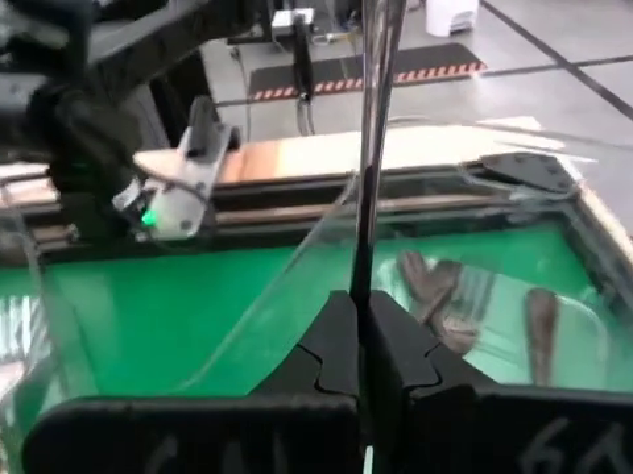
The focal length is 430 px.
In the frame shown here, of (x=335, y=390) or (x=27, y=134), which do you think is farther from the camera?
(x=27, y=134)

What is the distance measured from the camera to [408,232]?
1.169 ft

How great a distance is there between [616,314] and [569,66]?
3000 mm

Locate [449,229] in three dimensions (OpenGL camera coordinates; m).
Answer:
(0.110, 0.006, -0.355)

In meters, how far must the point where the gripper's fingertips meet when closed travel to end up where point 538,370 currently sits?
0.202

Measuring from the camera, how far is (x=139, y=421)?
0.033 m

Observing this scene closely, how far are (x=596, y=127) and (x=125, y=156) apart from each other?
7.983 ft

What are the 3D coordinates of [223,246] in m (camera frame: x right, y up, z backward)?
(-0.079, -0.008, -0.356)

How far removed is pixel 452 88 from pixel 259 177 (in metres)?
2.519

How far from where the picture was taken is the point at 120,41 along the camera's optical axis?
0.316 m

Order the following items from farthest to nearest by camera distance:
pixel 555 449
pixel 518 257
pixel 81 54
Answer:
pixel 518 257, pixel 81 54, pixel 555 449

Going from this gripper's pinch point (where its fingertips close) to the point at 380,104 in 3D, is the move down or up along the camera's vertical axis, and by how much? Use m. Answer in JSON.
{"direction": "up", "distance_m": 0.048}

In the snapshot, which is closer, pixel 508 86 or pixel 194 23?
pixel 194 23

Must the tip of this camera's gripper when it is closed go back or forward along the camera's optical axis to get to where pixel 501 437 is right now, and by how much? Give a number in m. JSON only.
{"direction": "back", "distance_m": 0.071}

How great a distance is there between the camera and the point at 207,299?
322mm

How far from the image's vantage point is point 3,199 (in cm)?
40.0

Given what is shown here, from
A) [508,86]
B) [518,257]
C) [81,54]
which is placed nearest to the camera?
[81,54]

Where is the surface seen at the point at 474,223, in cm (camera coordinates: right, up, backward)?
(13.0, 1.1, -35.2)

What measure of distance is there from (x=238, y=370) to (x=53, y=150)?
7.61 inches

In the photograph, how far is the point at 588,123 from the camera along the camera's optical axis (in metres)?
2.166

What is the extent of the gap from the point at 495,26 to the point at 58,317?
3831 mm

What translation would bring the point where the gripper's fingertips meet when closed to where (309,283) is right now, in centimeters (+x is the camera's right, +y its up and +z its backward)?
(-1.4, -1.6, -21.3)

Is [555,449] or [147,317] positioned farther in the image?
[147,317]

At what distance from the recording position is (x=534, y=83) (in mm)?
2546

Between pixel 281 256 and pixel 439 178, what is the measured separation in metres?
0.164

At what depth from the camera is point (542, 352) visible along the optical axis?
26.4cm

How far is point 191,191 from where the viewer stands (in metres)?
0.378
